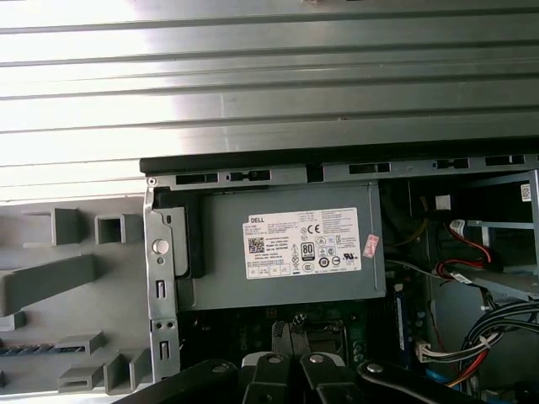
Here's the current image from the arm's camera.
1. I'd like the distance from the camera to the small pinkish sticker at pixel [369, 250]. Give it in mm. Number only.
224
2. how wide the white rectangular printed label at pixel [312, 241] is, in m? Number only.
0.042
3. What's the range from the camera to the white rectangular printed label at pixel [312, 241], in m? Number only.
0.224
